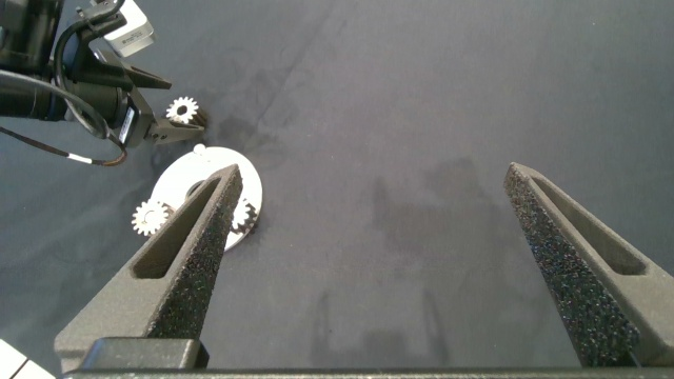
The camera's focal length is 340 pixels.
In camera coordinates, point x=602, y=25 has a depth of 17.8in.
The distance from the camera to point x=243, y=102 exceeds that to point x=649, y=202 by 4.0in.
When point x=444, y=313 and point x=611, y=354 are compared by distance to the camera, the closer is point x=611, y=354.
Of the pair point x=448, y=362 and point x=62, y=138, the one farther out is point x=62, y=138.
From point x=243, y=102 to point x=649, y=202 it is 19.4in.
